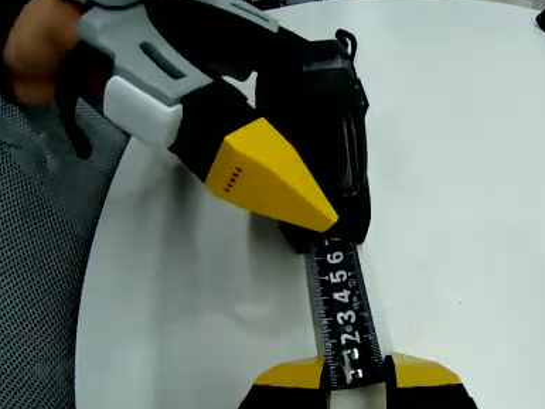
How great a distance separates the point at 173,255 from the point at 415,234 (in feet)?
0.469

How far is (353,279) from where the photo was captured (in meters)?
0.125

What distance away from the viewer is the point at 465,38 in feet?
0.844

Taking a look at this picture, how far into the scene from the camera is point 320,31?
0.319m

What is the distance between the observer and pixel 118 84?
0.095 meters

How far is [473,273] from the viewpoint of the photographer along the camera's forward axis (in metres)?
0.122

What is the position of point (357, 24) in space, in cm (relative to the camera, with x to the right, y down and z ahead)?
(9.1, -22.5, 31.5)

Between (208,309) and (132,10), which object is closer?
(132,10)

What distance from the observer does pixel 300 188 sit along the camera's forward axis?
105 millimetres

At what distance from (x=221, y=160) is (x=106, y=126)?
24.0 centimetres

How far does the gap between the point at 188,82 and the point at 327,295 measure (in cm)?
10.3

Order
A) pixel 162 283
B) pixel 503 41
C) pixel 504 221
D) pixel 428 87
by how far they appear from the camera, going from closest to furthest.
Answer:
1. pixel 504 221
2. pixel 162 283
3. pixel 428 87
4. pixel 503 41

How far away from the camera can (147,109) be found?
0.097 meters

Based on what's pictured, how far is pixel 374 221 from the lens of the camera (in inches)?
6.11

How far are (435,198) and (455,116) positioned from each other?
0.272ft

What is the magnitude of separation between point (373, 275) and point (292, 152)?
2.95 inches

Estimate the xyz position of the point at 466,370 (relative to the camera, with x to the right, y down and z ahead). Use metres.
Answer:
(0.081, 0.075, 0.098)

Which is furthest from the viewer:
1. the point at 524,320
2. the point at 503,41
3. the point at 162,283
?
the point at 503,41

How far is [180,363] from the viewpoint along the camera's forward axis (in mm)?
139

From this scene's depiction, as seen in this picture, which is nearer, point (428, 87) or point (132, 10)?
point (132, 10)

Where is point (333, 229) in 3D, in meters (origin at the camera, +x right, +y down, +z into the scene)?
(0.028, 0.012, 0.135)

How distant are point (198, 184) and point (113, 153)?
0.136 m

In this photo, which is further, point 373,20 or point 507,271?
point 373,20
